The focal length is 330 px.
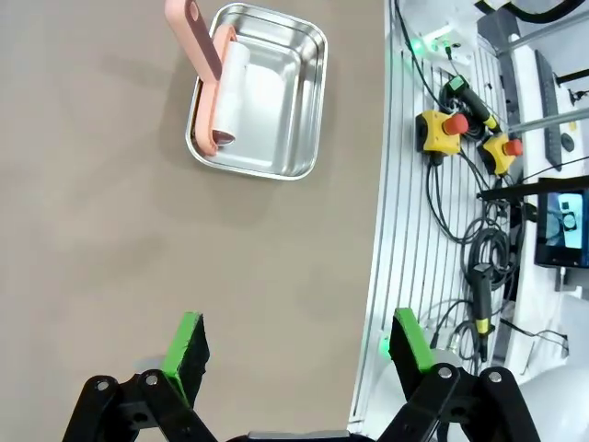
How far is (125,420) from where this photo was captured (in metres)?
0.085

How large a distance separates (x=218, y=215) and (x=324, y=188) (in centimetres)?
12.6

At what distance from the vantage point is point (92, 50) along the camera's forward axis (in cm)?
28.4

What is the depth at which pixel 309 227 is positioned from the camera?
0.378 metres

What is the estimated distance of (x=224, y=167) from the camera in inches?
11.28

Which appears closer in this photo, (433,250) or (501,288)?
(433,250)

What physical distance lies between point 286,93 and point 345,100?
8.0 centimetres

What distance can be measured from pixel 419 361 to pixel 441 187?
24.69 inches

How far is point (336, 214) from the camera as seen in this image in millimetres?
391

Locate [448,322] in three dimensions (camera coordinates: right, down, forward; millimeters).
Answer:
(343, 213, 664)

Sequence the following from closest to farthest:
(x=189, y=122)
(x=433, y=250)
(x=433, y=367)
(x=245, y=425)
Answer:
(x=433, y=367) < (x=189, y=122) < (x=245, y=425) < (x=433, y=250)

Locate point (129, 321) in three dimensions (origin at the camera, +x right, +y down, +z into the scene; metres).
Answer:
(-0.165, 0.096, 0.300)

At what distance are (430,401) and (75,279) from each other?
32.4 centimetres

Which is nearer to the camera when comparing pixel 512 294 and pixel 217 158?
pixel 217 158

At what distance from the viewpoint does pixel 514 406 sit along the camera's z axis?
0.071 meters

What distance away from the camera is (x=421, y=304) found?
2.060 ft

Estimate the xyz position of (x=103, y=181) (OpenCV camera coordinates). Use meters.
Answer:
(-0.188, -0.044, 0.294)

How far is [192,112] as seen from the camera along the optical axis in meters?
0.278

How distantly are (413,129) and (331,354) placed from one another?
472 mm

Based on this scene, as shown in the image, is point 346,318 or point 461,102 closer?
point 346,318

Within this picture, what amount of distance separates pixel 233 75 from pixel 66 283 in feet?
0.863

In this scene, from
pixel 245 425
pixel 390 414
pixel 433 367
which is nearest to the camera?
pixel 433 367

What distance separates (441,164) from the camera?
655 mm
